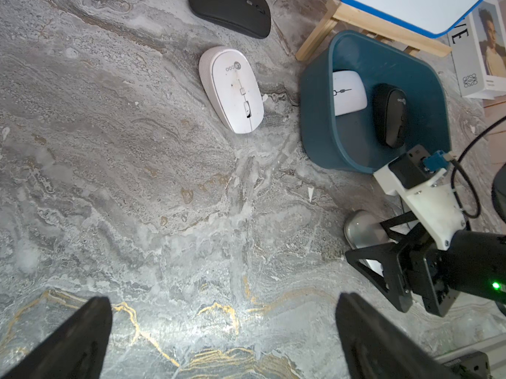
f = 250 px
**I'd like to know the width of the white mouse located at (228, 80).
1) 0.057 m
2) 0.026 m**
1) 0.057 m

